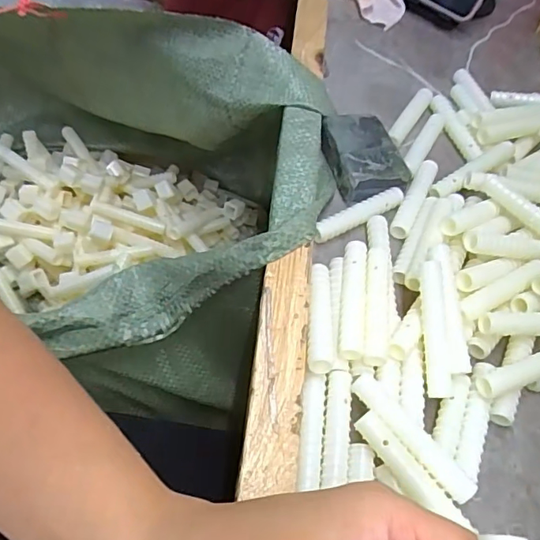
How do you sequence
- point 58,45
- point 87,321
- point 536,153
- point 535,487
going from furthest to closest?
point 58,45
point 536,153
point 87,321
point 535,487

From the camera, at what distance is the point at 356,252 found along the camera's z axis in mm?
322

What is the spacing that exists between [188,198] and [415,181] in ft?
1.147

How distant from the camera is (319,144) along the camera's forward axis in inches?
14.54

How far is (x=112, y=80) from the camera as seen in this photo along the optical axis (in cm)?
53.3

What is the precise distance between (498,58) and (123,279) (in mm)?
432

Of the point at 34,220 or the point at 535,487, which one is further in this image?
the point at 34,220

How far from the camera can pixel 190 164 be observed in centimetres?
75.3

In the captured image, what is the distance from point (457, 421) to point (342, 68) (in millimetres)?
342

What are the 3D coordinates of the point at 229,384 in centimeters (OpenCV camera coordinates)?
(-4.0, 11.2, 48.9)

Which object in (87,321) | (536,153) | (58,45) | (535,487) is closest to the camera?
(535,487)

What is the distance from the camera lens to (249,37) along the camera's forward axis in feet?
1.309

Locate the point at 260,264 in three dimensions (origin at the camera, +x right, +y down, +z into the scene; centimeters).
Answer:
(-0.6, -0.4, 31.1)

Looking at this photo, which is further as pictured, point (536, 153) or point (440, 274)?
point (536, 153)

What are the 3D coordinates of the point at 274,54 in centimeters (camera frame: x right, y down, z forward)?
(0.4, -17.1, 39.6)

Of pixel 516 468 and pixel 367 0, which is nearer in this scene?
pixel 516 468

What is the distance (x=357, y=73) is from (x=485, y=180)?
17.9 centimetres

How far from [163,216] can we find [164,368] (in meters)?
0.189

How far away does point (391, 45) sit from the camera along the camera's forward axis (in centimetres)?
49.5

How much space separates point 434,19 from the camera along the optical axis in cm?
52.0

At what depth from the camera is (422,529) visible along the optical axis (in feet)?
0.497

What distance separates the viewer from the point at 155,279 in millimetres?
387

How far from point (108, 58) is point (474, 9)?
0.371 meters
